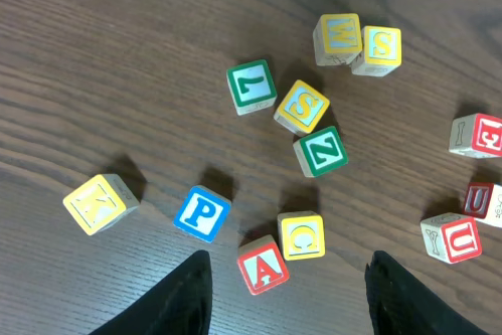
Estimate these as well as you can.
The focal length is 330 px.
Seen from behind a backlit sign showing this photo, does the yellow cube near (301,230) appear to the left or right of the block near (102,200)?
left
Does a push to the left in the image carry the yellow cube near (301,230) toward or away from the block near (102,200)?
toward
